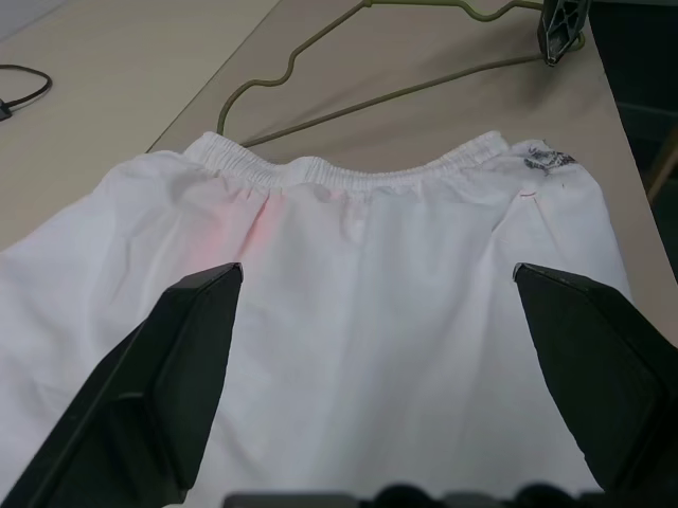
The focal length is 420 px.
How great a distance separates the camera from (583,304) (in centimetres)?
7.8

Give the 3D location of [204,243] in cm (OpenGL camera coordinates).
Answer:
(-8.2, 0.8, -25.7)

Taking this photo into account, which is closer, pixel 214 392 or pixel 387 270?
pixel 214 392

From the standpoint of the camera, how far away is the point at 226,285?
9.4cm

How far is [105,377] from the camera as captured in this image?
0.206 ft

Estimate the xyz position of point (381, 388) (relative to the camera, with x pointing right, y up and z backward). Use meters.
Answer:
(0.019, -0.058, -0.180)

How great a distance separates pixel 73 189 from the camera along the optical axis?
0.338 meters

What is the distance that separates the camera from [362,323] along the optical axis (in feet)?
0.661

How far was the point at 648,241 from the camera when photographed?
0.235m

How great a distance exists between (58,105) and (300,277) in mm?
402

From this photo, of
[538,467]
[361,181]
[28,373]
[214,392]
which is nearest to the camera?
[214,392]

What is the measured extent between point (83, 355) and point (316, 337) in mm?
120

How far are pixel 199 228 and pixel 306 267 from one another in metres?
0.085

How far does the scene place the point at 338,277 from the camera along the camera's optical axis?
0.222 m

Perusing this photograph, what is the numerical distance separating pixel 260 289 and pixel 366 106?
21.3cm

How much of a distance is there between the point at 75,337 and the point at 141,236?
76 millimetres

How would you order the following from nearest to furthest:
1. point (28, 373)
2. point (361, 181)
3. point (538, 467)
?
1. point (538, 467)
2. point (28, 373)
3. point (361, 181)

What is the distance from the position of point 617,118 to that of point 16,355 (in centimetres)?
42.5

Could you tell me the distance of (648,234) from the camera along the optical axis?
238 millimetres

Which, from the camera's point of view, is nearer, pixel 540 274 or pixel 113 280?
pixel 540 274

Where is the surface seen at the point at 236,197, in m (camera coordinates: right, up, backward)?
(-0.069, 0.041, -0.287)

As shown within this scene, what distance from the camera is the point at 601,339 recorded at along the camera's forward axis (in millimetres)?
72
